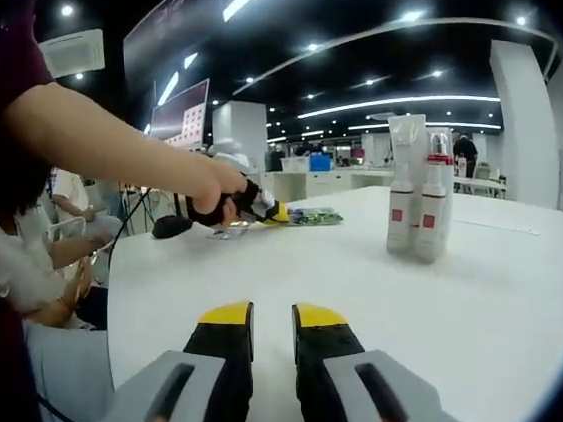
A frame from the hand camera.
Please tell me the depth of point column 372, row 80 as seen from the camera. Estimated at 346cm.
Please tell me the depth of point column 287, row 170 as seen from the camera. Estimated at 361cm.
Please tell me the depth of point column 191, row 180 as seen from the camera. Estimated at 26cm.
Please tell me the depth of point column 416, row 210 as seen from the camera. Estimated at 24cm.
